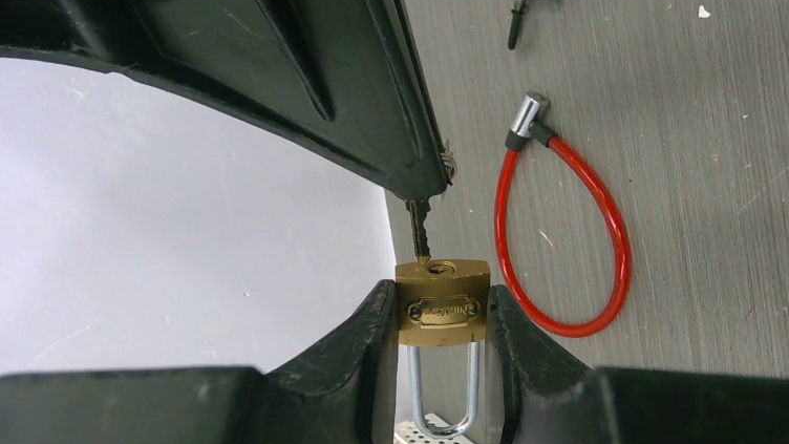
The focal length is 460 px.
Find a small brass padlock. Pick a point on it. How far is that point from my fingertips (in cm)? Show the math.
Where the fingertips would meet: at (437, 294), depth ~ 14.9 cm
Small brass padlock: at (443, 287), depth ~ 13.6 cm
Ahead = object depth - fingertip depth = 13.6 - 14.9 = -1.3 cm
Right of the fingertips ~ 0.2 cm
Down from the fingertips ~ -0.4 cm
Distance = sqrt(ahead**2 + right**2 + down**2) = sqrt((-1.3)**2 + 0.2**2 + (-0.4)**2) = 1.4 cm
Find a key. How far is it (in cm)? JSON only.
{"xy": [418, 206], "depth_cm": 13.6}
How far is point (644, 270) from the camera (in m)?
0.400
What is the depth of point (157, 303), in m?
0.580
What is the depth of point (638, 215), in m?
0.396
